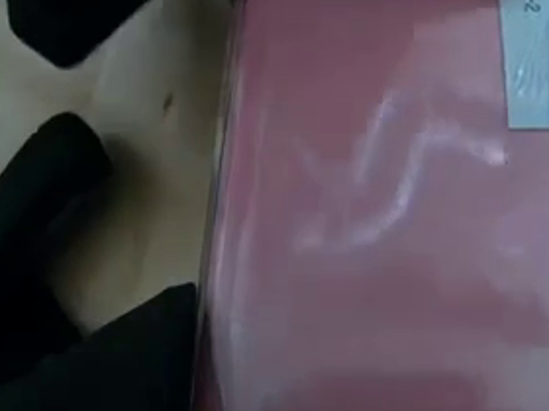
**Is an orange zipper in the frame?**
no

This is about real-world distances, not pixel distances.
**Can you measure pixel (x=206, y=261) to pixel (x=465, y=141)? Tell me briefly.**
Estimated: 49 mm.

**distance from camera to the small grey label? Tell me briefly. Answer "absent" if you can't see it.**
Roughly 111 mm from the viewpoint.

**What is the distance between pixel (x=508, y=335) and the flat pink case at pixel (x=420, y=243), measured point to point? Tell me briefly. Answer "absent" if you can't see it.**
Best guess: 20 mm.

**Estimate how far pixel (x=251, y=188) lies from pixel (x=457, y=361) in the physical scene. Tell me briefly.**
It's about 44 mm.

